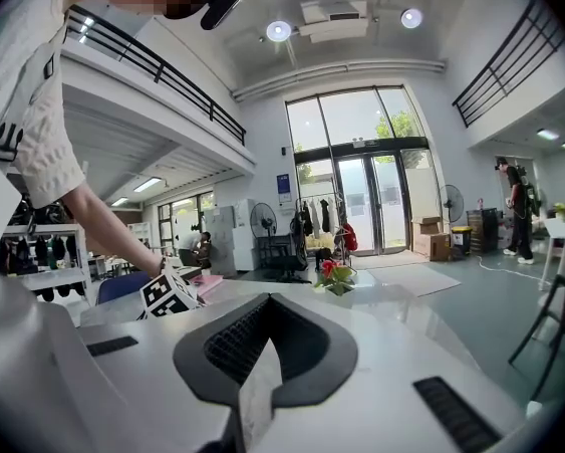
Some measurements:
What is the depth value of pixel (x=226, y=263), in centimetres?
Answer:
The depth is 358.6 centimetres.
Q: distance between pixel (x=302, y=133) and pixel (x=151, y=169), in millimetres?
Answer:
roughly 3830 millimetres
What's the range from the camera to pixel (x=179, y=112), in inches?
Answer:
It's roughly 58.4 inches from the lens.
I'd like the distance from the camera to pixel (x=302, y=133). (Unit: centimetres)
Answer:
It's roughly 358.5 centimetres from the lens.
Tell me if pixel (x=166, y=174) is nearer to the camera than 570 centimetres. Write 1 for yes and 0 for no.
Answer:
1
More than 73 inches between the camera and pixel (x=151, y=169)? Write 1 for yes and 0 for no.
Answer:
1
